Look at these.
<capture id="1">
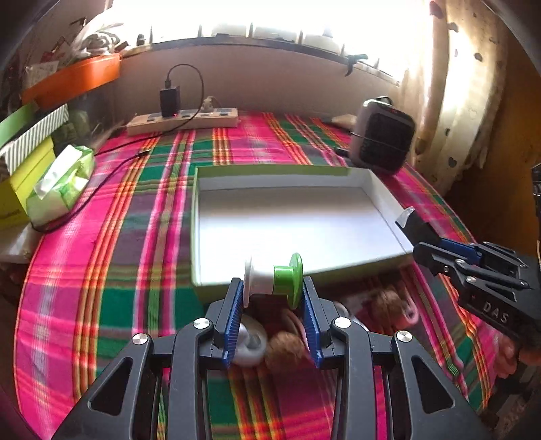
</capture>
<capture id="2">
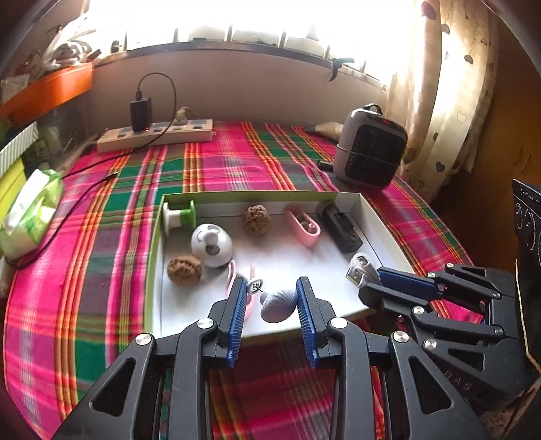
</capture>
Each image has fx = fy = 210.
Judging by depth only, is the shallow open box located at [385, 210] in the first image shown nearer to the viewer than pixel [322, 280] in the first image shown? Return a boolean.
False
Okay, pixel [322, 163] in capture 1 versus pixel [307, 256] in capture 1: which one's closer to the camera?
Pixel [307, 256] in capture 1 is the nearer one.
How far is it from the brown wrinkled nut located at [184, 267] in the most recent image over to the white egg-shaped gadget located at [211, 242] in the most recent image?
Just about 0.035 m.
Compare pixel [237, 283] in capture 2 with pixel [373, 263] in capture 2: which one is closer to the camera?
Pixel [237, 283] in capture 2 is closer.
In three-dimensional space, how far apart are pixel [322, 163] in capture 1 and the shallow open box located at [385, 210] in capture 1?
Close to 0.139 m.
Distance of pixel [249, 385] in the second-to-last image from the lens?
The camera is 0.116 m from pixel [249, 385] in the second-to-last image.
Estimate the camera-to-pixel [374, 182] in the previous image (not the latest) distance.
I'd say 0.265 m.
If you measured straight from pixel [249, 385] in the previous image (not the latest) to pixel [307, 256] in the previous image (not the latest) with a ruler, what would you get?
Best guess: 0.128 m.
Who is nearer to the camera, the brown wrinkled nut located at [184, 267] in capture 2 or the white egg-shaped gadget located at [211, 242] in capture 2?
The brown wrinkled nut is nearer.
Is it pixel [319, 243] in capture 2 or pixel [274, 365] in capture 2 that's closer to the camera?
The nearer one is pixel [274, 365] in capture 2.
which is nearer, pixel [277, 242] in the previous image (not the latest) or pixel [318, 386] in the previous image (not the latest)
pixel [318, 386] in the previous image (not the latest)
